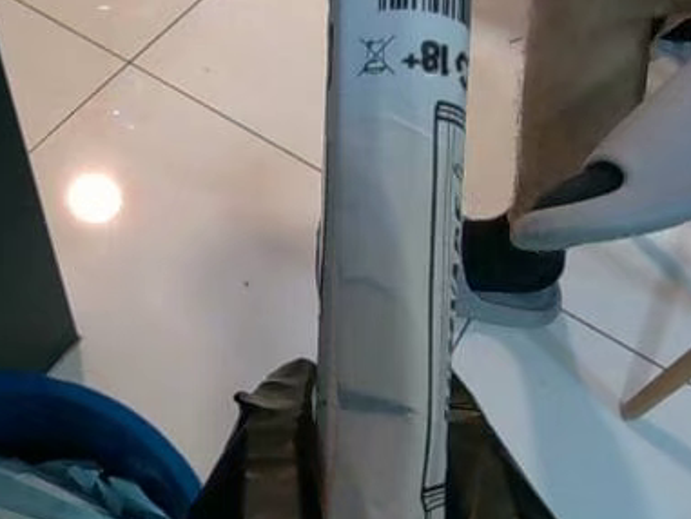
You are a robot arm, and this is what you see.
Compare the depth of the spot at (42, 287) and the spot at (196, 251). Which is farther? Answer: The spot at (196, 251).
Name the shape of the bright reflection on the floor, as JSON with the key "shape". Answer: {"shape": "round"}
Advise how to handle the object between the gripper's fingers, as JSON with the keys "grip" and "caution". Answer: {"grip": "hold it firmly but gently by its long sides", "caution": "avoid squeezing hard enough to dent it"}
Roughly how far is the spot at (24, 445) from the white tube located at (398, 236) in the actual scene? Answer: 49.1 cm.
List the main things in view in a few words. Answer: White printed package, blue container, tiled floor
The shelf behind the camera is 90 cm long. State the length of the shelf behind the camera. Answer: The shelf behind the camera is 90 cm long.
Camera distance of the white tube located at (398, 236)? Answer: 6.6 cm.
Is the spot at (24, 445) out past 25 cm from the camera? Write 1 for yes and 0 for no. Answer: 1
